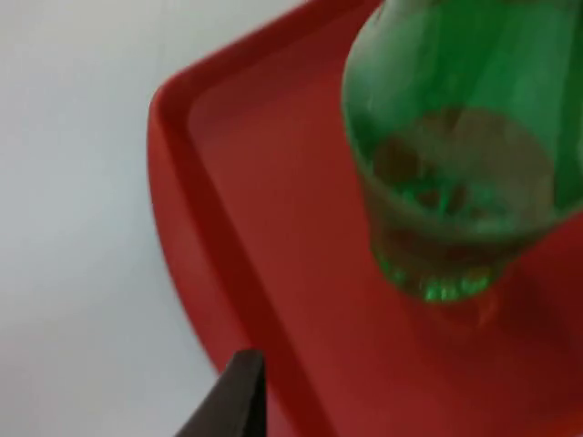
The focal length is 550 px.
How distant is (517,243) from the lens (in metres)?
0.12

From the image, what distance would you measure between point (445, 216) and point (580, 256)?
17.5 cm

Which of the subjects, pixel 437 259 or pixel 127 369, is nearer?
pixel 437 259

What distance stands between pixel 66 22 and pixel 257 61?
5.17 inches

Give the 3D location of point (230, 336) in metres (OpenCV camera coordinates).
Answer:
(-0.029, 0.050, 0.270)

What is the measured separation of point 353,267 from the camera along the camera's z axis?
0.912 feet

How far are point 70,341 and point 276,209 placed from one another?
13.1 centimetres

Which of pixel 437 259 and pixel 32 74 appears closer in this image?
pixel 437 259

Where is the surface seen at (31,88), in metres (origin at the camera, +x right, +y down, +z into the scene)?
(-0.158, -0.089, 0.342)

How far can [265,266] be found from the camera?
0.29 metres

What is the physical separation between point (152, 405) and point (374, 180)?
0.21 meters

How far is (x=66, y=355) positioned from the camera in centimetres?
29.7

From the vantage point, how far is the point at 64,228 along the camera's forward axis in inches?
12.39

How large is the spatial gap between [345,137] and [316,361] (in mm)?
118

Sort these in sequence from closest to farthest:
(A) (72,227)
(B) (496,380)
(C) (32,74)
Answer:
(B) (496,380), (A) (72,227), (C) (32,74)

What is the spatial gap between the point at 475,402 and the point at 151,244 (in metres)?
0.18

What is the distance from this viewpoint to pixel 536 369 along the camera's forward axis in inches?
9.91

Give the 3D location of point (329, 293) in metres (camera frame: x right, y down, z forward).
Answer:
(0.019, 0.030, 0.277)

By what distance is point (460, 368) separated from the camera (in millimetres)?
258

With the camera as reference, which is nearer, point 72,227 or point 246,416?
point 246,416

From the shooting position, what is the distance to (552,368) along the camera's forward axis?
25.1 centimetres

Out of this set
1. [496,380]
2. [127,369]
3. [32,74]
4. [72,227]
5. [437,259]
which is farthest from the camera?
[32,74]

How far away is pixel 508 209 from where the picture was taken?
0.368 feet
